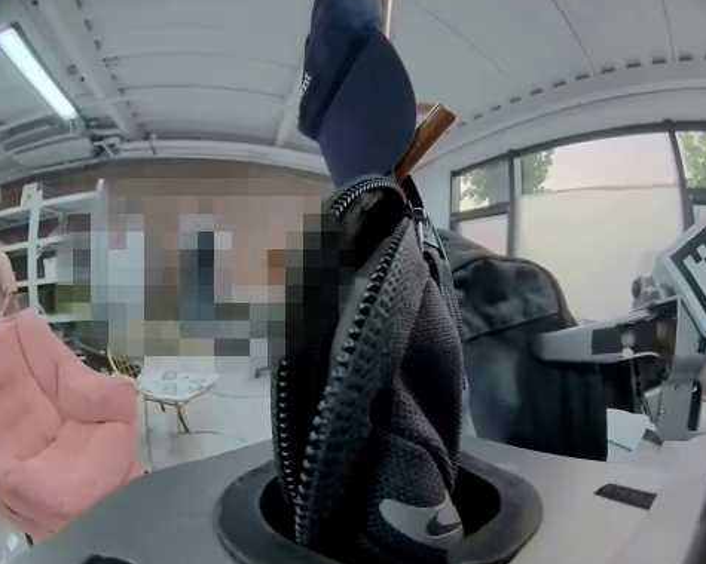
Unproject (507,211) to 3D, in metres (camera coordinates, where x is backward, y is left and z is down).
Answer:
(-2.278, -1.771, -0.885)

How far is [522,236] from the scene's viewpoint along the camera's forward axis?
7.083ft

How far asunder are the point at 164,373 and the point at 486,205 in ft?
11.15

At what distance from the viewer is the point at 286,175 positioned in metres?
3.08

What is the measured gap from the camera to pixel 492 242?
8.221ft

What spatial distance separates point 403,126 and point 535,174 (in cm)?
291.1

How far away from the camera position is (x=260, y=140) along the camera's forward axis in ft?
9.33

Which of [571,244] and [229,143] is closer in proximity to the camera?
[571,244]

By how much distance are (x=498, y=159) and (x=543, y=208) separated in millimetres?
809

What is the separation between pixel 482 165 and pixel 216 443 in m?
3.75

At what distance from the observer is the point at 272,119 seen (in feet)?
8.02

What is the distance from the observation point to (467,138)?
7.594 ft

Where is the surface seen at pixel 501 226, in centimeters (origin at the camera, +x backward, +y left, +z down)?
(-239.0, -176.3, -72.7)

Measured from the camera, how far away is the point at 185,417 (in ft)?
3.65

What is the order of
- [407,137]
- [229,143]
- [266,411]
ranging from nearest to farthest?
[407,137]
[266,411]
[229,143]

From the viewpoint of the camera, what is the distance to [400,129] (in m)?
0.15

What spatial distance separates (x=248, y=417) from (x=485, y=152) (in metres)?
3.65

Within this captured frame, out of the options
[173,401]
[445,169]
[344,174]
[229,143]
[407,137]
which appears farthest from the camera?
[445,169]

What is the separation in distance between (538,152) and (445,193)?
129.8 centimetres

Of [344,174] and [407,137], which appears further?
[344,174]

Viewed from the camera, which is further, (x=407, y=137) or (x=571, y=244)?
(x=571, y=244)

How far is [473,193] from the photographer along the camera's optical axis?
2696 mm

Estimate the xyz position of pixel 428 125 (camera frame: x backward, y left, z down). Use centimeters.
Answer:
(-14.4, -5.2, -11.5)
